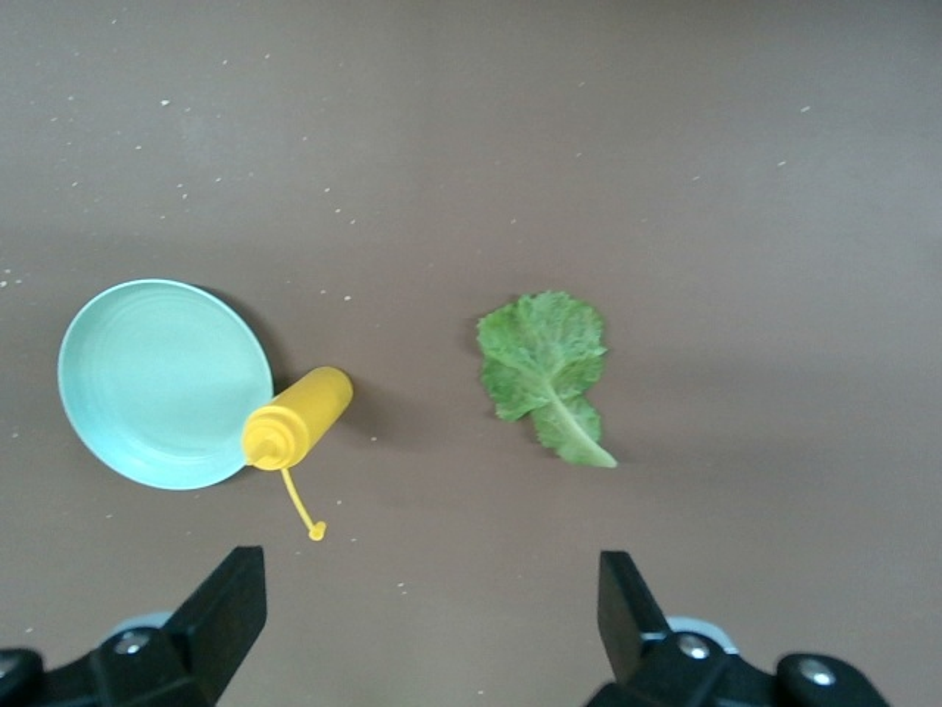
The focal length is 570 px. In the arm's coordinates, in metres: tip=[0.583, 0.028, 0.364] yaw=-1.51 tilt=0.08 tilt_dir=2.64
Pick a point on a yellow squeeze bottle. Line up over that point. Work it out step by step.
Yellow squeeze bottle: at (283, 430)
Going straight down, the gripper lands at: (476, 348)
Error right in the image ≈ -0.128 m
Error up in the image ≈ -0.030 m
Image right, in the arm's axes = (cos(yaw), sin(yaw)) = (cos(-1.51), sin(-1.51)) = (0.061, -0.998)
Image up, in the arm's axes = (-sin(yaw), cos(yaw)) = (0.998, 0.061)
Move = error right · image right + error up · image up = -0.128 · (0.061, -0.998) + (-0.030) · (0.998, 0.061) = (-0.038, 0.126) m
Target = tip + move = (0.583, 0.028) + (-0.038, 0.126) = (0.545, 0.154) m
Distance to move = √((-0.038)² + 0.126²) = 0.132 m
Lined up already (within 0.02 m)? 0.132 ≥ 0.02, so no
